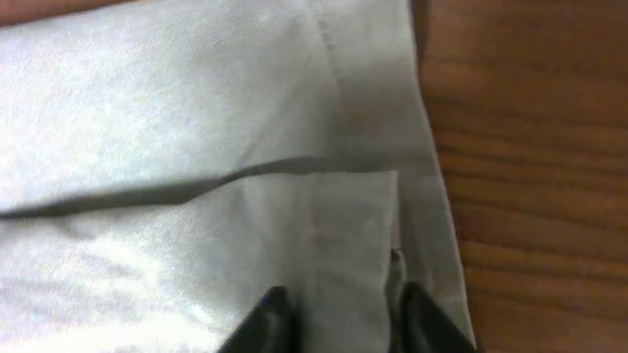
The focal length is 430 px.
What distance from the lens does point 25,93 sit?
10.8 centimetres

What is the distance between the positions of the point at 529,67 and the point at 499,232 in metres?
0.04

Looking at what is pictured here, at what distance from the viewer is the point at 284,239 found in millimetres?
103

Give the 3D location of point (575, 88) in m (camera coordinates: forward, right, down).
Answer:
(0.097, 0.062, -0.021)

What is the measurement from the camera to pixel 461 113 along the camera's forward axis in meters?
0.10

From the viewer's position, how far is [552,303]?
10.0 cm

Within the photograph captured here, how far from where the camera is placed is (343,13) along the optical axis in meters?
0.10

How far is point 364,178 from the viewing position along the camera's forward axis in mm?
101

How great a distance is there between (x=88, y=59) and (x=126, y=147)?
23mm

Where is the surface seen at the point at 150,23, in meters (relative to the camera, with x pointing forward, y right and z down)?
(0.103, -0.038, -0.036)

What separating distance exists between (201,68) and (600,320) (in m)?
0.11

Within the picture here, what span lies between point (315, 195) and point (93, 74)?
0.06 m

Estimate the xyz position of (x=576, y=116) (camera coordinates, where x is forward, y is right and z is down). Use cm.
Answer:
(9.7, 6.2, -1.4)

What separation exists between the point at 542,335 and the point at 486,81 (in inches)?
2.46

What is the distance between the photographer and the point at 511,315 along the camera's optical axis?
0.334 feet

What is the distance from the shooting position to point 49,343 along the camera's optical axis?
0.11m

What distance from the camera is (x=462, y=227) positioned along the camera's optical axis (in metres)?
0.10

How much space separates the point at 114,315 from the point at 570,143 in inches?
4.63
